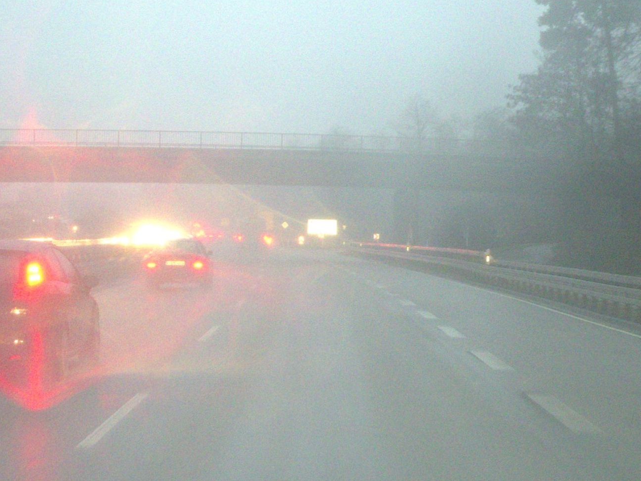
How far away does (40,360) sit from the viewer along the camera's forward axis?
50.8ft

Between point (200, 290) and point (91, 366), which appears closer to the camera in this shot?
point (91, 366)

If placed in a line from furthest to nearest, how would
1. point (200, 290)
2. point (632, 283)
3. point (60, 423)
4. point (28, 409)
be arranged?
point (200, 290)
point (632, 283)
point (28, 409)
point (60, 423)

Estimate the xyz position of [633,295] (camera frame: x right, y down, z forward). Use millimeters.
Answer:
(5558, 965, 30075)

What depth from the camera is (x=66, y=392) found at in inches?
611

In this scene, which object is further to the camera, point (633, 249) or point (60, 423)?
point (633, 249)

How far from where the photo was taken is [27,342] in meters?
15.4

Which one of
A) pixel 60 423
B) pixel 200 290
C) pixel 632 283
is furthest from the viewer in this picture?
pixel 200 290

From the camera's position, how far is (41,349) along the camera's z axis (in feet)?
51.0

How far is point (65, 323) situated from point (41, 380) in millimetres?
552

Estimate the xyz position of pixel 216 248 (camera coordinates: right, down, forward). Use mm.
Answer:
(-2694, 217, 44102)

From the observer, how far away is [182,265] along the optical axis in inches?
1736

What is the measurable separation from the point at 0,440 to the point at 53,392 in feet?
2.07

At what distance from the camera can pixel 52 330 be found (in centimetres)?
1534

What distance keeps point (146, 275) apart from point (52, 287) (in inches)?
1131

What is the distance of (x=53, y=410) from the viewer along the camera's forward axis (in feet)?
50.3

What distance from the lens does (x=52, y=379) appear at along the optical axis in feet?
50.5

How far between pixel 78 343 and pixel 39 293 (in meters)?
0.59

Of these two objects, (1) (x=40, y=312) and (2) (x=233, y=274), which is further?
(2) (x=233, y=274)

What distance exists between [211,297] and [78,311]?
2863cm

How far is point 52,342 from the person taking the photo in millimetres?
15570

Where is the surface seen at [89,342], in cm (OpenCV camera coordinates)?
(-211, 92, 1556)

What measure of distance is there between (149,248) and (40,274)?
28.7 meters
